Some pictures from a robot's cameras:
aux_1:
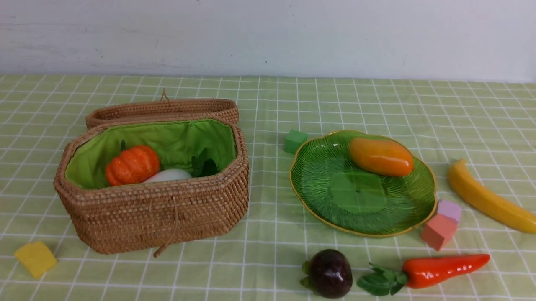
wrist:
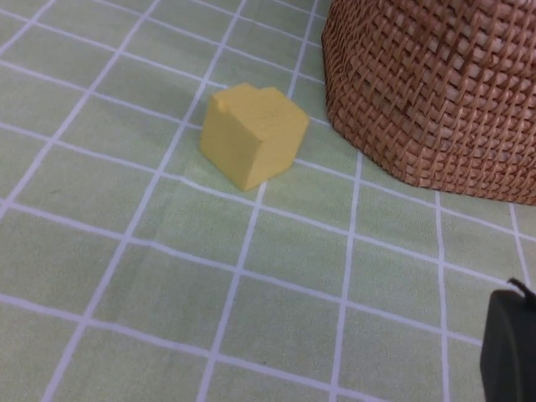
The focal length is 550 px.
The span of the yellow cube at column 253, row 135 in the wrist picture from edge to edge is 0.054 metres.
